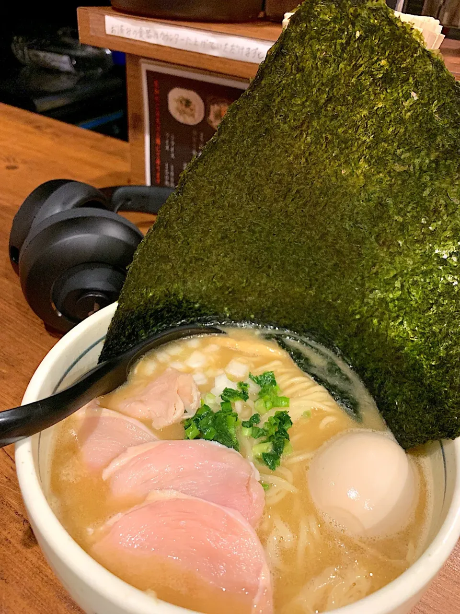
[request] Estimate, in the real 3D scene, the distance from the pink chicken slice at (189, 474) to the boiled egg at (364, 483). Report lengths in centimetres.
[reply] around 7cm
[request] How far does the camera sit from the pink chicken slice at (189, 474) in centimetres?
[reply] around 29cm
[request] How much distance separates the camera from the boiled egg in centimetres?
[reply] around 29cm
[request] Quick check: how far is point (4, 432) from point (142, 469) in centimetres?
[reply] around 6cm
